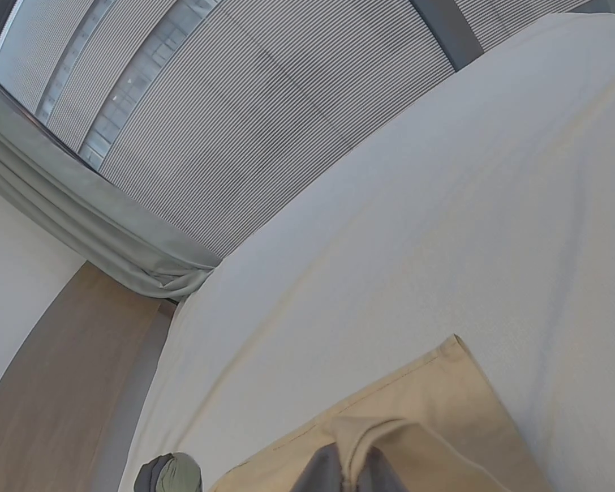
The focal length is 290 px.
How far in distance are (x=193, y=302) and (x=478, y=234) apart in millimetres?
1128

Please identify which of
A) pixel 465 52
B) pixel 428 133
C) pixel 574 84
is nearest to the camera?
pixel 574 84

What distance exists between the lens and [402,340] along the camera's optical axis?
0.323 metres

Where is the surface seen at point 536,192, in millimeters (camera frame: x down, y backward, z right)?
(-80, -311, 290)

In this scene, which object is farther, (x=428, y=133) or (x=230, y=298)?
(x=230, y=298)

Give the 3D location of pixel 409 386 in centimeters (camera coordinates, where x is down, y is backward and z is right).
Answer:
(14.6, -27.2, 10.5)

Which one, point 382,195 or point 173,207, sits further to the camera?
point 173,207

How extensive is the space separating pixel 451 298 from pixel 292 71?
1014 millimetres

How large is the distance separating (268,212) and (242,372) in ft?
2.740

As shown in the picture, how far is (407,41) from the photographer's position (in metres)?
0.940

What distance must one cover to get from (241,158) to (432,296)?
3.343 feet

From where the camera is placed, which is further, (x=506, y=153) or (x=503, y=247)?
(x=506, y=153)

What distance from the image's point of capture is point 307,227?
0.784 m

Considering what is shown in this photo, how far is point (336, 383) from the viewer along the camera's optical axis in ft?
1.157

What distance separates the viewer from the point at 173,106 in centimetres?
106.3

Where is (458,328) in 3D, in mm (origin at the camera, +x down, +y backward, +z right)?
(85, -277, 160)

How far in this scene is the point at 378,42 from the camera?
3.116 feet

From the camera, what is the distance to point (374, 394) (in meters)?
0.297

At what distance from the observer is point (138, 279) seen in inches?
46.09

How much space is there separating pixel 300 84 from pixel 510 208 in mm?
934

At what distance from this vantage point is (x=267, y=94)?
41.51 inches

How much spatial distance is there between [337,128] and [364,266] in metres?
0.799

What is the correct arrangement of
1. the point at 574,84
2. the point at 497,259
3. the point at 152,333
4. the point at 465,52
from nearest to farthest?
the point at 497,259
the point at 574,84
the point at 465,52
the point at 152,333
